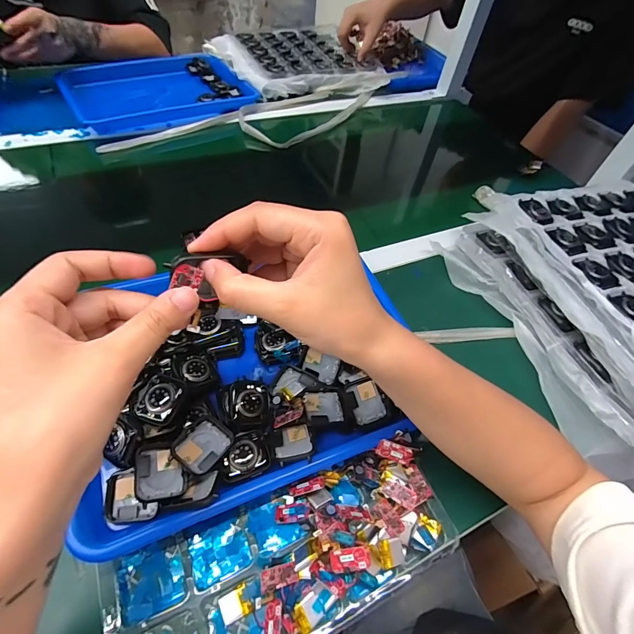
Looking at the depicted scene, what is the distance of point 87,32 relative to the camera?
69.9cm

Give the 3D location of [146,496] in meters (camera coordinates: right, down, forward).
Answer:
(-0.123, 0.129, 0.260)

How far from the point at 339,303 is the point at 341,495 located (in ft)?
0.65

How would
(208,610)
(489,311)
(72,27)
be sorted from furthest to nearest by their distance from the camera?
(72,27), (489,311), (208,610)

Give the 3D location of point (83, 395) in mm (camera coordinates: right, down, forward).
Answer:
(-92, 31, 143)

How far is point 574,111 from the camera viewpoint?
0.86m

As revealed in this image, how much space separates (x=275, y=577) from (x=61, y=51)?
0.88 meters

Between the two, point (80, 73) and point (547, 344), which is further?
point (80, 73)

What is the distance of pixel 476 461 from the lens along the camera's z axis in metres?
0.27

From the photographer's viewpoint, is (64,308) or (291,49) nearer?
(64,308)

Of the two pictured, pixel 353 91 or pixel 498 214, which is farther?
pixel 353 91

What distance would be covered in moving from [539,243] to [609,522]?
30.5 centimetres

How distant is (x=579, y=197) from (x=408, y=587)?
0.55 meters

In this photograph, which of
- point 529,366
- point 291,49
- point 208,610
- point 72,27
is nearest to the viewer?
point 208,610

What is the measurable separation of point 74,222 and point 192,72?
1.782ft

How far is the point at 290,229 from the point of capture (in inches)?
7.48

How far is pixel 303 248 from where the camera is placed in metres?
0.19

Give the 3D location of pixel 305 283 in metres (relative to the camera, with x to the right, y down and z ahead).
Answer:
(-0.006, -0.018, 0.194)

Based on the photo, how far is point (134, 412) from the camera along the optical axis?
0.30 m

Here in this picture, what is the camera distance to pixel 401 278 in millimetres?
477

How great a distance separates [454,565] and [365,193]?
1.72m

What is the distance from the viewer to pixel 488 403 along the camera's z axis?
0.835 feet

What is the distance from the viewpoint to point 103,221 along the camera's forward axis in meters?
1.02
